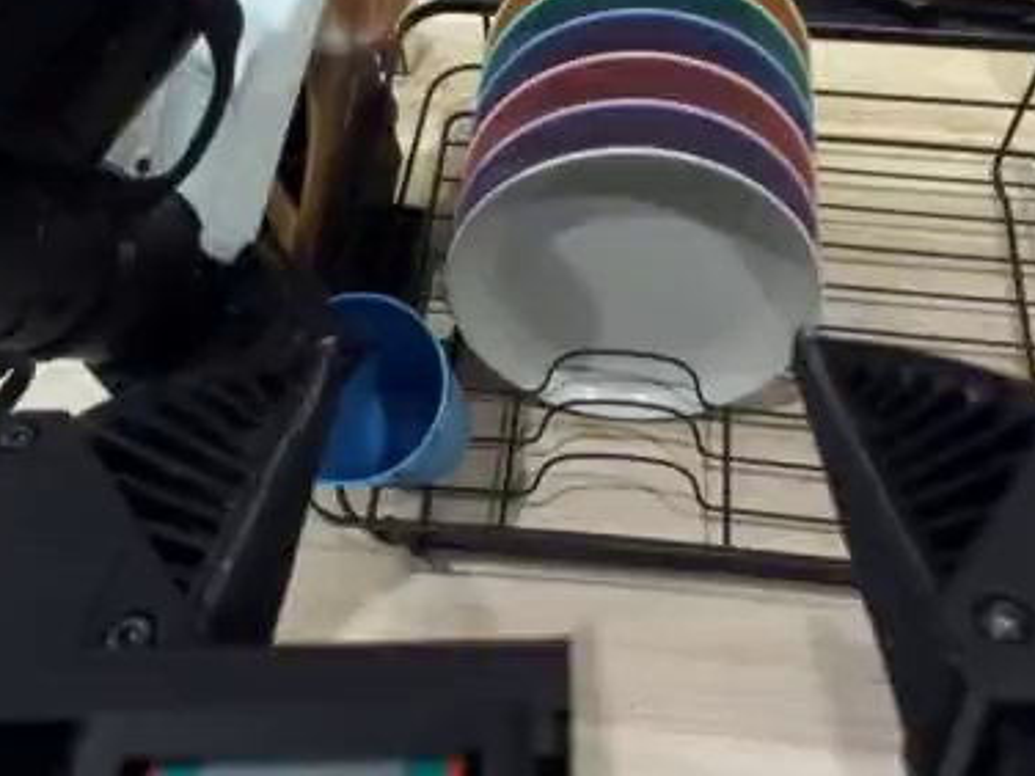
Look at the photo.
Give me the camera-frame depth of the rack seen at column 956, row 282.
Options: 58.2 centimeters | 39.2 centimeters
58.2 centimeters
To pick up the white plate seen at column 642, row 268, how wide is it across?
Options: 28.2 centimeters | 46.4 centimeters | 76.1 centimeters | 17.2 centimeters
17.2 centimeters
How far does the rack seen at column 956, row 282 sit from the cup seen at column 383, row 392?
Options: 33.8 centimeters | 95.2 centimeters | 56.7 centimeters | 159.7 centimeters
33.8 centimeters
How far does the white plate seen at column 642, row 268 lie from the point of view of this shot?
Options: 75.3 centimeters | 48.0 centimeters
48.0 centimeters
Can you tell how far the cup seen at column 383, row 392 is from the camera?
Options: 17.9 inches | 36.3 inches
17.9 inches
